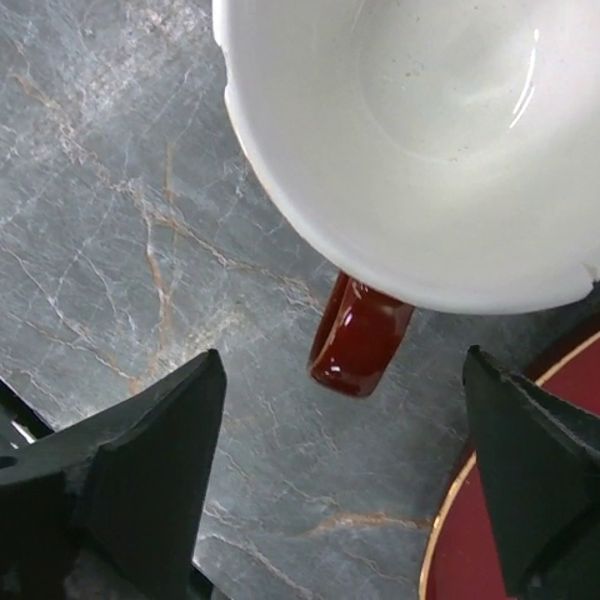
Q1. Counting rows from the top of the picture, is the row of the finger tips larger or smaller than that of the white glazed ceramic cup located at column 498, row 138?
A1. larger

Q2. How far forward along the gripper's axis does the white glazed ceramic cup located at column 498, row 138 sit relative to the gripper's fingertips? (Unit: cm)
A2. 6.5

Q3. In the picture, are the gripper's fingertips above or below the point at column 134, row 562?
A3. above

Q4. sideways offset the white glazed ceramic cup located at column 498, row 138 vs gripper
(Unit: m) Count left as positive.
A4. -0.048

